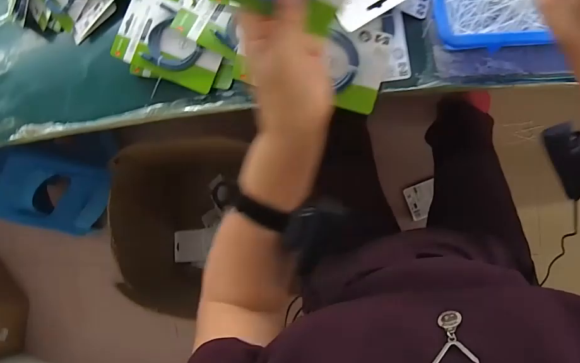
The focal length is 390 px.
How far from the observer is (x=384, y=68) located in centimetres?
43.7

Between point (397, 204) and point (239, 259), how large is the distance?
838mm

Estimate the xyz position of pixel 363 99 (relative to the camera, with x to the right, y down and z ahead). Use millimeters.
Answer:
(86, -98, 449)

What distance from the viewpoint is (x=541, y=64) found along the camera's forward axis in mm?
393

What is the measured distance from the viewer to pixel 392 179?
1099 mm

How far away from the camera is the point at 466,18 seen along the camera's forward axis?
405 mm

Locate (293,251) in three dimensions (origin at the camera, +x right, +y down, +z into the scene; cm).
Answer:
(0.2, 6.0, 33.5)

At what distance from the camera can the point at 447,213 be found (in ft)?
2.087

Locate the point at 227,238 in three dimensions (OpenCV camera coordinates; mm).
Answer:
(-58, 52, 352)

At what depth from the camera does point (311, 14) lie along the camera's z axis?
297mm

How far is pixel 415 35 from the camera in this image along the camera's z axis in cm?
44.2

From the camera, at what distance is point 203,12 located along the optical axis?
458 mm

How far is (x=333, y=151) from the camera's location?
61.0cm
